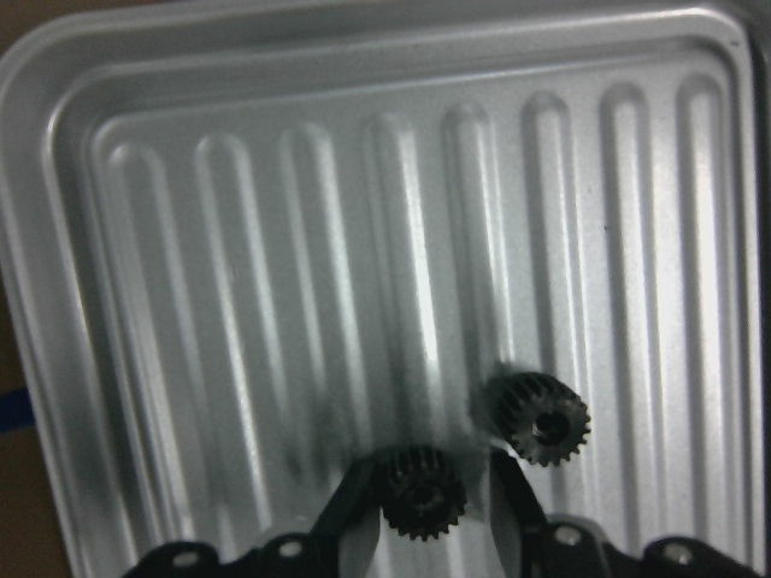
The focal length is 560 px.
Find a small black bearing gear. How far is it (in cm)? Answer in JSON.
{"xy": [422, 493], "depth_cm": 14.1}
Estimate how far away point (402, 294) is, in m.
0.143
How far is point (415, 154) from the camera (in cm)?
13.9
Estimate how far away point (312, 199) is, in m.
0.138
